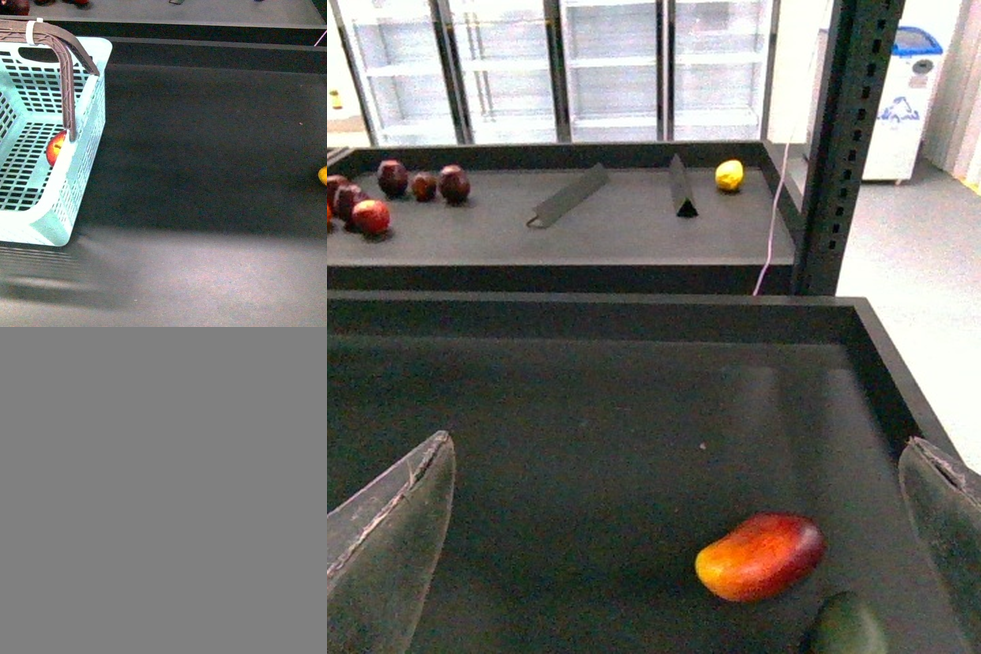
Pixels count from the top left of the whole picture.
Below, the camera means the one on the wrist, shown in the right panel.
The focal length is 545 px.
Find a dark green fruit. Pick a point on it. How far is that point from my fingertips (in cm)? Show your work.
Where the fingertips would meet: at (675, 456), depth ≈ 10.0 cm
Dark green fruit: at (849, 628), depth ≈ 41.3 cm
Ahead = object depth − fingertip depth = 41.3 − 10.0 = 31.3 cm
Right of the fingertips ≈ 15.9 cm
Down from the fingertips ≈ 20.4 cm
Distance = √(ahead² + right² + down²) = √(31.3² + 15.9² + 20.4²) = 40.6 cm
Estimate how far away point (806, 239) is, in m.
0.783
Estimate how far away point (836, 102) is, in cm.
67.2
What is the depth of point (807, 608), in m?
0.473
